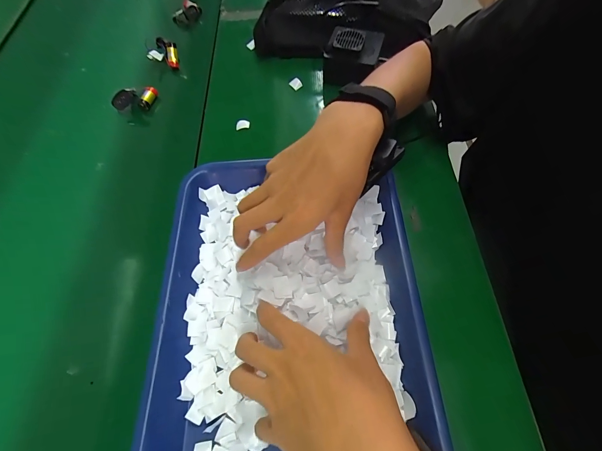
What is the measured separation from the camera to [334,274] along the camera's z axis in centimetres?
28.3

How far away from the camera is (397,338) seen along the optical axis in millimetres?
268

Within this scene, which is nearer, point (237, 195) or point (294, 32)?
point (237, 195)

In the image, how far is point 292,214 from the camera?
234 mm

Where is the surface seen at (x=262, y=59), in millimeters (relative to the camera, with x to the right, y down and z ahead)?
(-66, -282, 480)

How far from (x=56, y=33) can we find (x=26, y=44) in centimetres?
9.7

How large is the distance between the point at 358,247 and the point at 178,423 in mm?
240

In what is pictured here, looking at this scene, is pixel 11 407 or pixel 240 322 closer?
pixel 240 322

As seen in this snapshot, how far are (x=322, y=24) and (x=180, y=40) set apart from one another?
60.9 cm

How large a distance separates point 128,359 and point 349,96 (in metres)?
0.81

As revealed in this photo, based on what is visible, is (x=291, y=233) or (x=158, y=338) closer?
(x=291, y=233)

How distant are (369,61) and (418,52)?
102 millimetres

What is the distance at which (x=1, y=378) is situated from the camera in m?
0.59

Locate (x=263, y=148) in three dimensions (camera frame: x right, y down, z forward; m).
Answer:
(-0.082, -0.169, 0.620)

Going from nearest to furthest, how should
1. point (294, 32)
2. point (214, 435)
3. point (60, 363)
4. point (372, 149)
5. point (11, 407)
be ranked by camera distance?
point (372, 149) < point (214, 435) < point (294, 32) < point (11, 407) < point (60, 363)

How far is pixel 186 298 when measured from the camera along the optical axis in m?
0.30

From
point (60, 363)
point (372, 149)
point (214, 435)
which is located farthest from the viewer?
point (60, 363)

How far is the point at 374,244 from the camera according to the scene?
0.31 metres

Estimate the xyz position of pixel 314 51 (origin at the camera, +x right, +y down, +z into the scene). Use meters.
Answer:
(0.023, -0.294, 0.480)

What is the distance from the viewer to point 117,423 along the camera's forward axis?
25.20 inches

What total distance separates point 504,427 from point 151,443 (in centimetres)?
30.8

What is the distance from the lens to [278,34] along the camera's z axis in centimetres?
46.1

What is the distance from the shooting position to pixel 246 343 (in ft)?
0.76
